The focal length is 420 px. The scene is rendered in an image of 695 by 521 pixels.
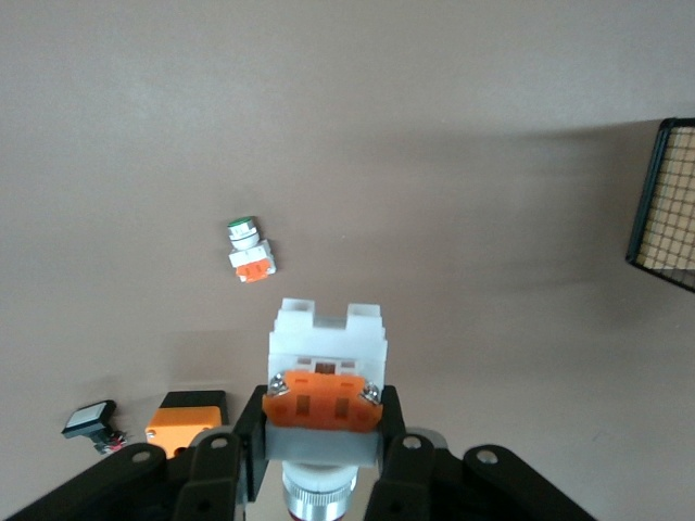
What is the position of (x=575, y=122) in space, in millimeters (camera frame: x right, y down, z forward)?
(230, -147, 429)

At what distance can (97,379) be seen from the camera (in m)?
0.493

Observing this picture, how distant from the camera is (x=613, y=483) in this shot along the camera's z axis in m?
0.590

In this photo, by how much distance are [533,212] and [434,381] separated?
0.232 meters

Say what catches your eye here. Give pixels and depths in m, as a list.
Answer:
- red button (324, 396): 0.134 m

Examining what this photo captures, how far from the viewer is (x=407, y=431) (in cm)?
12.6

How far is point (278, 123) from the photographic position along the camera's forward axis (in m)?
0.414

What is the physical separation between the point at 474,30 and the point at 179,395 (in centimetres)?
50.7

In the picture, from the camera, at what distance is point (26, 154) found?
409 millimetres

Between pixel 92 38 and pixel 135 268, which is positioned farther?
pixel 135 268

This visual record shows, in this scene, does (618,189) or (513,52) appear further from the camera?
(618,189)

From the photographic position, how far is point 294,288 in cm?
47.0

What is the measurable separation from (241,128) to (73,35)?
166 millimetres

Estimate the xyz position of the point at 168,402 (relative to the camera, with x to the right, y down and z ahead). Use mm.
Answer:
(-212, 159, 486)

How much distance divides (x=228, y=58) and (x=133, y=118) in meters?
0.111

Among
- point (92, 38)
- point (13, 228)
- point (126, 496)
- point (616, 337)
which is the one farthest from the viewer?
point (616, 337)

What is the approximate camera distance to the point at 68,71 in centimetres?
38.8

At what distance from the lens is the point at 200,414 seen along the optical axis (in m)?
0.467
